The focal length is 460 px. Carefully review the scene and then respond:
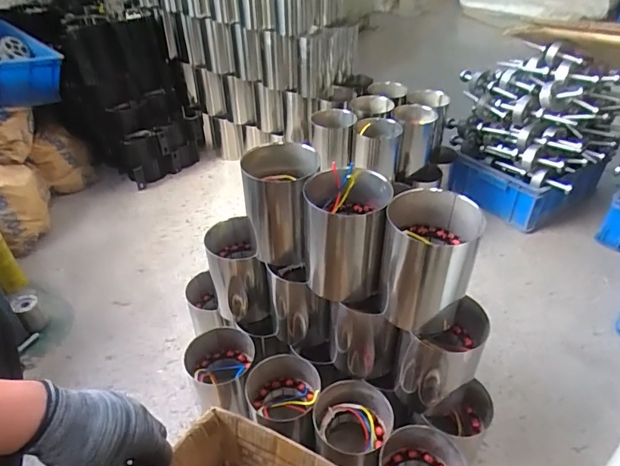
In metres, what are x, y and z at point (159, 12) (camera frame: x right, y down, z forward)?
(-0.463, -0.681, 1.406)

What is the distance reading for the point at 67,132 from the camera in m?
1.49

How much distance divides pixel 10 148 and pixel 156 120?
41.0 centimetres

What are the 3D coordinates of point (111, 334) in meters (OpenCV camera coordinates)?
(-0.446, 0.229, 1.023)

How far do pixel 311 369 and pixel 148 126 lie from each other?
1.01 meters

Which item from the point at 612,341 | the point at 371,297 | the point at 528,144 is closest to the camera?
the point at 371,297

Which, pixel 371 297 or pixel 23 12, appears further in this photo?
pixel 23 12

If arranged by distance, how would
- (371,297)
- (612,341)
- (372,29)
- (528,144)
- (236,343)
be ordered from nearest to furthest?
(371,297) < (236,343) < (612,341) < (528,144) < (372,29)

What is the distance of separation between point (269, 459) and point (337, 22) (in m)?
1.12

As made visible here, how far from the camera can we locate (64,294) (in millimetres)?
1117

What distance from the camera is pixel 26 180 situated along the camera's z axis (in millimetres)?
1241

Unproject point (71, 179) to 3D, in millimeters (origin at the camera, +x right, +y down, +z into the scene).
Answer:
(-737, -165, 1406)

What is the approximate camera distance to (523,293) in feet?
3.66

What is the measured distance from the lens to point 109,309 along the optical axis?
1.08m

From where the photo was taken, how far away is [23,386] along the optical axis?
1.344 ft

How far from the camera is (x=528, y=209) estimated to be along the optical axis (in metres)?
1.26

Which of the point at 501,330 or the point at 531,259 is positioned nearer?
the point at 501,330

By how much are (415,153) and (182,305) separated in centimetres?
71.9

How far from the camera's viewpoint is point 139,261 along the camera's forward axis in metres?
1.23

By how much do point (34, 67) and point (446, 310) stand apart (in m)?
1.25

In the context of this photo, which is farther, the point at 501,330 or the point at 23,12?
the point at 23,12

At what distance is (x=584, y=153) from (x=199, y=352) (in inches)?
43.22

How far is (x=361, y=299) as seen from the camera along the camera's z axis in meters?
0.69
